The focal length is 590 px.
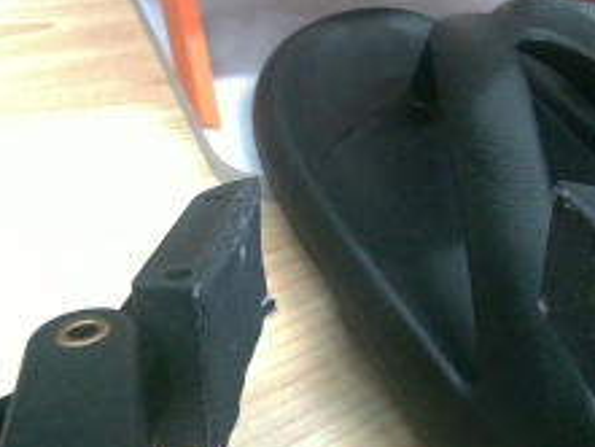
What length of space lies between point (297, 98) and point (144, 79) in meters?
0.085

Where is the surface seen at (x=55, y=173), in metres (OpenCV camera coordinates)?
(-0.087, -0.018, 0.220)

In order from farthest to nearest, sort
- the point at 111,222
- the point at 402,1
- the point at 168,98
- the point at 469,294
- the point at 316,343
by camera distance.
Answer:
the point at 402,1, the point at 168,98, the point at 111,222, the point at 316,343, the point at 469,294

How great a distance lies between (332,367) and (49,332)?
118 mm

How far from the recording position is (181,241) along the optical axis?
8.6 cm

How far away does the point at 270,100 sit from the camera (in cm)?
21.0

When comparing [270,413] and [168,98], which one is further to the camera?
[168,98]

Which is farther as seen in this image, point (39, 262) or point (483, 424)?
point (39, 262)

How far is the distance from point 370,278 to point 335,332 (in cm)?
3.1

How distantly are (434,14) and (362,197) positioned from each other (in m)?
0.168

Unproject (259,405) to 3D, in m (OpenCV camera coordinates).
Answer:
(-0.010, 0.052, 0.169)

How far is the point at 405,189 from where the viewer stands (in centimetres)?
19.2

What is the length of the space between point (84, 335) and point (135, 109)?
18.8cm

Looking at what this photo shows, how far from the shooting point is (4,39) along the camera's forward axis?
0.271 metres

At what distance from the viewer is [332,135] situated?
205 mm

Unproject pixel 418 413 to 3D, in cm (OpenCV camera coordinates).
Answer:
(3.2, 5.0, 15.1)

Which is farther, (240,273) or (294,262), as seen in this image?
(294,262)

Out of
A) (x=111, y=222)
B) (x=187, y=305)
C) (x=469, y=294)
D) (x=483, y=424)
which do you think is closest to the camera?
(x=187, y=305)

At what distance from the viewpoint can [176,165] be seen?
22.8cm

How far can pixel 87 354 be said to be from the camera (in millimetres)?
68

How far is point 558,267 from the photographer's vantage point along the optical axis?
97 mm

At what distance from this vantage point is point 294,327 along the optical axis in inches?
7.33

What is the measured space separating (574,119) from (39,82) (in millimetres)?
217
